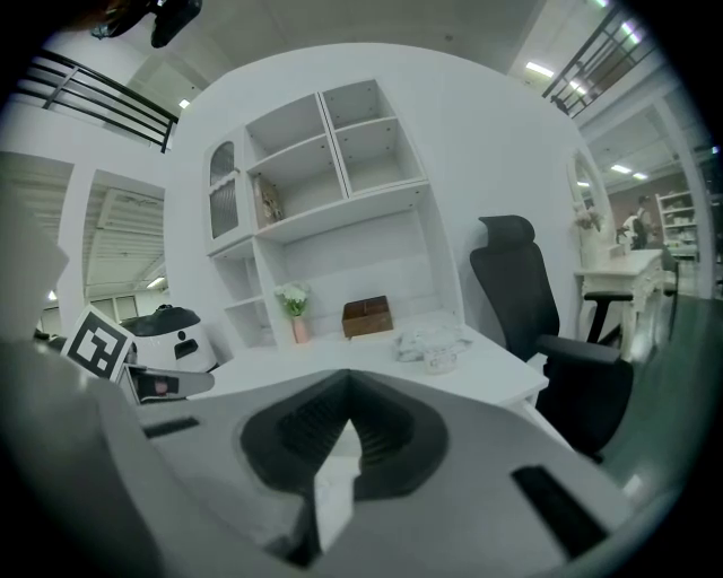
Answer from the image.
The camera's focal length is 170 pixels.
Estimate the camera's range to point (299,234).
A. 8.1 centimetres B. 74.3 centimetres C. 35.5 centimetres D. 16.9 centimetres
B
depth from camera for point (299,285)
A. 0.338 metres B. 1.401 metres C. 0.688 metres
C
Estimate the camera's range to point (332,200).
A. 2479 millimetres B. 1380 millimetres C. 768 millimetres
C
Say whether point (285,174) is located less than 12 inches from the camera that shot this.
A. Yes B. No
B
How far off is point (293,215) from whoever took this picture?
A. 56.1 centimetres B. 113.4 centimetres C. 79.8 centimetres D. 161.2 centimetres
C
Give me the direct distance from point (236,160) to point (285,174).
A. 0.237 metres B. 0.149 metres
A
